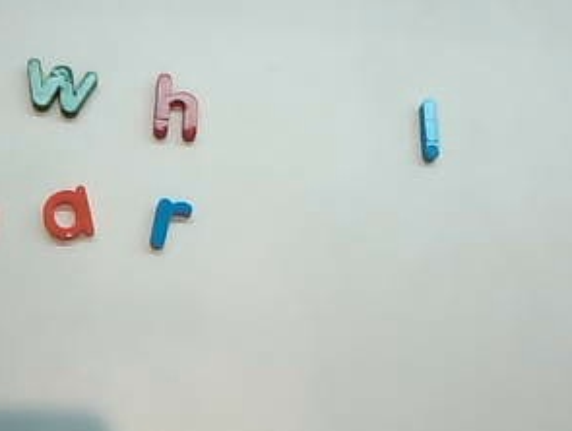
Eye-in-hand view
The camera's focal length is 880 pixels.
distance from camera to point (x=295, y=22)?
(A) 45cm
(B) 30cm
(A) 45cm
Of point (x=227, y=404) and point (x=518, y=125), which has the smaller depth?
(A) point (x=518, y=125)
(B) point (x=227, y=404)
(B) point (x=227, y=404)
Estimate, in the real 3D scene, the distance from point (x=295, y=22) to point (x=239, y=53).
(A) 6cm
(B) 10cm
(C) 4cm
(C) 4cm
Is point (x=410, y=99) more distant from the camera than 30cm?
(A) No
(B) Yes
(B) Yes
Work out how far point (x=301, y=360) is from the camera's viewpoint.
(A) 40cm
(B) 24cm
(A) 40cm
Report the depth value at point (x=348, y=59).
(A) 26cm
(B) 45cm
(B) 45cm
